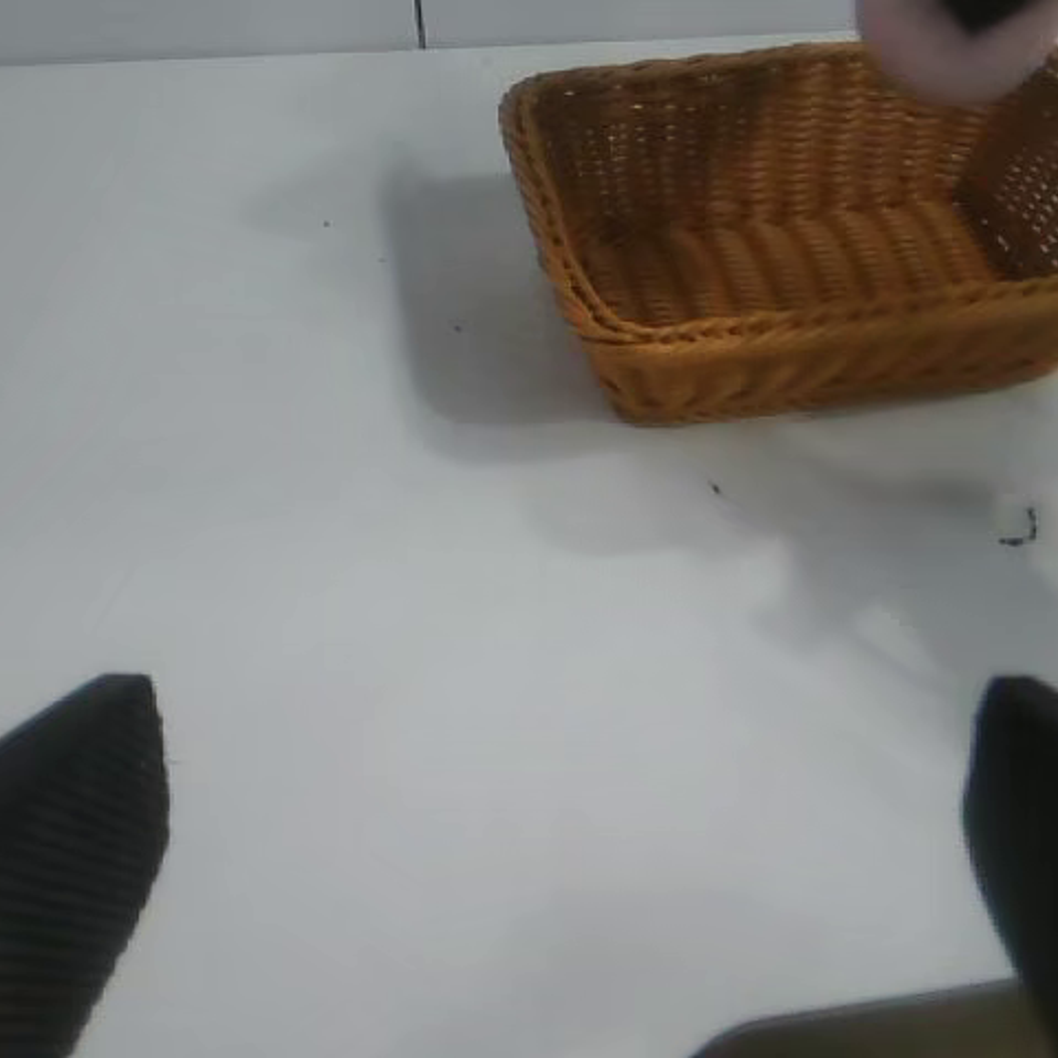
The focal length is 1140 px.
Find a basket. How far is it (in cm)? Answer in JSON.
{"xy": [829, 362], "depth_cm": 42.1}
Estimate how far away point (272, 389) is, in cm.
46.3
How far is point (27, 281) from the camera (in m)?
0.495
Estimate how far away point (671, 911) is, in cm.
34.1
